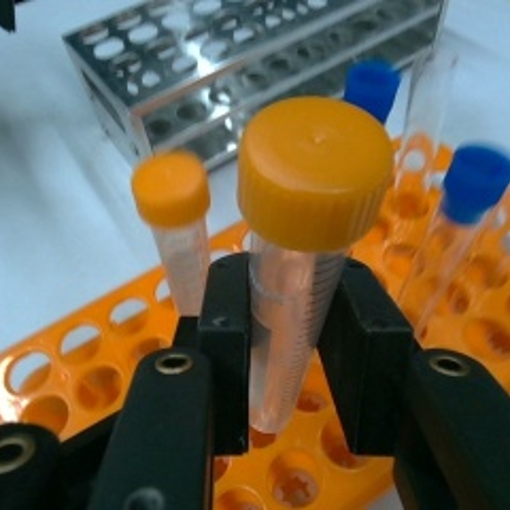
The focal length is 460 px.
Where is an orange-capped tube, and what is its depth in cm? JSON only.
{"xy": [171, 190], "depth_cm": 12.0}
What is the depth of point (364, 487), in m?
0.15
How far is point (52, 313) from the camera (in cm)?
25.9
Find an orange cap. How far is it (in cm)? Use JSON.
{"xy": [317, 149], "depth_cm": 5.6}
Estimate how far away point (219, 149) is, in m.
0.30
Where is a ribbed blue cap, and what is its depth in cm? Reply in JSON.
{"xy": [483, 168], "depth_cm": 11.8}
